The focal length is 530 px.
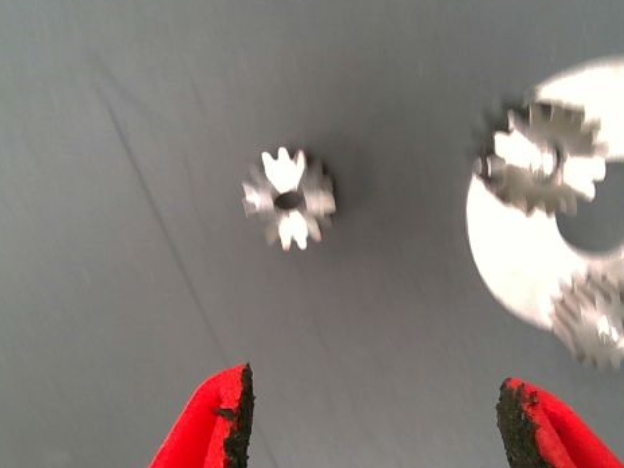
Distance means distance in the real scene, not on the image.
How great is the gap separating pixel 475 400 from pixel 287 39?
0.748 ft

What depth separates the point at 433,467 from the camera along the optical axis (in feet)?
1.077

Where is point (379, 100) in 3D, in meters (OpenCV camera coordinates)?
(0.033, -0.064, 0.255)

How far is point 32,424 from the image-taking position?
33.0 cm

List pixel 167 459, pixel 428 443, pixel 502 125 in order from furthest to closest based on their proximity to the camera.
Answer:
1. pixel 428 443
2. pixel 502 125
3. pixel 167 459

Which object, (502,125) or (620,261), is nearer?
(502,125)

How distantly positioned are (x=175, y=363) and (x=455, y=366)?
6.48 inches

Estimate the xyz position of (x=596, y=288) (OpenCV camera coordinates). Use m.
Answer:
(0.144, 0.028, 0.259)

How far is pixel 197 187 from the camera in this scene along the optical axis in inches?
10.76

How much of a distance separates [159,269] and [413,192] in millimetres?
142

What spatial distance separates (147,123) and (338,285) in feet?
0.422

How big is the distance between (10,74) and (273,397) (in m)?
0.221

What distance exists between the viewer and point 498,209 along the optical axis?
266mm

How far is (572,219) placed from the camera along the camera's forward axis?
268 millimetres

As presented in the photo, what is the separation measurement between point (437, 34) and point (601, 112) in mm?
85

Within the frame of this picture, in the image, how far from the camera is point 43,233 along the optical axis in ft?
0.941

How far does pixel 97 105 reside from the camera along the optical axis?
0.864 feet

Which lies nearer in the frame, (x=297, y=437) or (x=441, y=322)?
(x=441, y=322)

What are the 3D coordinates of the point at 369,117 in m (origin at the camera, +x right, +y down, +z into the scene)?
(0.028, -0.056, 0.258)

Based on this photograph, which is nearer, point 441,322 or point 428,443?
point 441,322

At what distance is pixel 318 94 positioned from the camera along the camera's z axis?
25.6 cm

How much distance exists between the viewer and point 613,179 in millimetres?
260

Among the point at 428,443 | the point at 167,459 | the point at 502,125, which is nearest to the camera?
the point at 167,459
